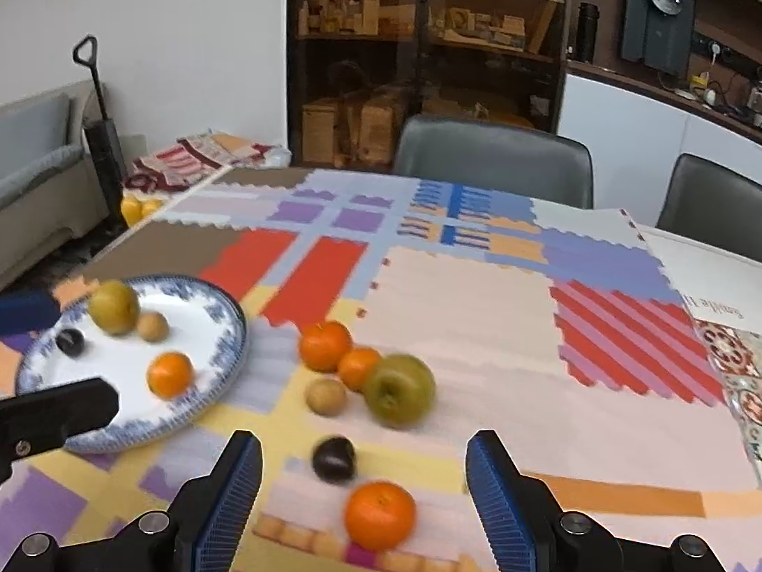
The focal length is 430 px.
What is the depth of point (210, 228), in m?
0.535
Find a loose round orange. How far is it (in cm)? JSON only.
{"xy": [380, 515], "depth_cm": 20.8}
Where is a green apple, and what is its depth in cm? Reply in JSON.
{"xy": [400, 389], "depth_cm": 27.1}
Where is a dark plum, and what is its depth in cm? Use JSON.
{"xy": [70, 342], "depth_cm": 31.4}
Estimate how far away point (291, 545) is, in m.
0.220
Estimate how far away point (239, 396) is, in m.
0.308
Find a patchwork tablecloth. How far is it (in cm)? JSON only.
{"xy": [462, 318], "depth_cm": 39.5}
